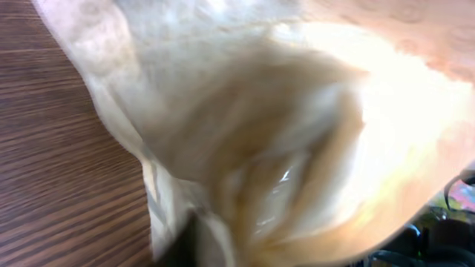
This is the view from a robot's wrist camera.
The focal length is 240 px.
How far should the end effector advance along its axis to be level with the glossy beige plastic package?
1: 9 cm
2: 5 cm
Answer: 1
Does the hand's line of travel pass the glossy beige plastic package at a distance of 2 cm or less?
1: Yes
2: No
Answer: 2
